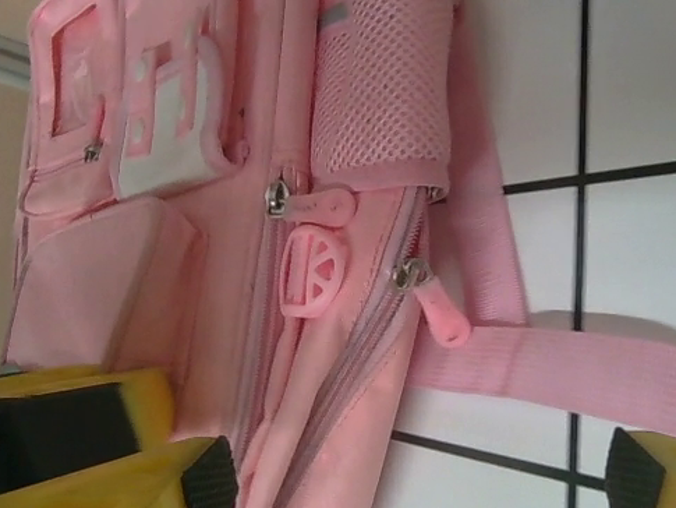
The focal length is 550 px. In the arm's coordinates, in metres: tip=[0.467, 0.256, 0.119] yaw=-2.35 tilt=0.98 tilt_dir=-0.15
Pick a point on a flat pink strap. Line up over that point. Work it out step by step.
Flat pink strap: pixel (590, 381)
Going straight down, the gripper lands at: (642, 438)
Error right in the picture: about -0.015 m
Error up in the picture: about 0.018 m
Picture right, in the arm's axes = (cos(yaw), sin(yaw)) = (cos(-2.35), sin(-2.35)) = (-0.703, -0.711)
Picture up, in the arm's axes = (-sin(yaw), cos(yaw)) = (0.711, -0.703)
Move = error right * picture right + error up * picture up = -0.015 * (-0.703, -0.711) + 0.018 * (0.711, -0.703) = (0.023, -0.002) m
New position = tip + move = (0.467, 0.256) + (0.023, -0.002) = (0.490, 0.254) m
Length of the move = sqrt(0.023^2 + (-0.002)^2) = 0.023 m
Lined up before moving (within 0.02 m)? 0.023 >= 0.02, so no
